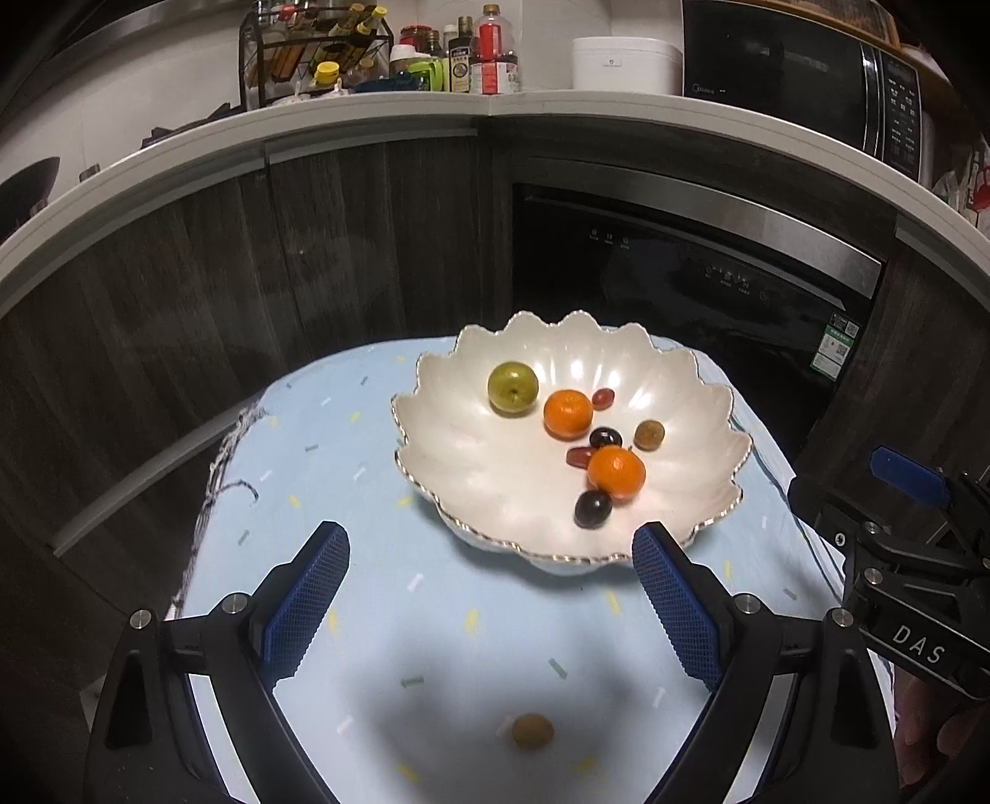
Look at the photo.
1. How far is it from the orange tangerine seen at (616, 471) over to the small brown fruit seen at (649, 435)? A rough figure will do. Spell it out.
seven centimetres
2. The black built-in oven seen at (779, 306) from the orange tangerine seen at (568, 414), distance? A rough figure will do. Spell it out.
thirty-four centimetres
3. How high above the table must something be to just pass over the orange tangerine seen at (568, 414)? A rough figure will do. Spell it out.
four centimetres
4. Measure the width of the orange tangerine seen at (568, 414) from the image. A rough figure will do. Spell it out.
four centimetres
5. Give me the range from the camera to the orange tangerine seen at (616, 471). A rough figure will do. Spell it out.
twenty-seven centimetres
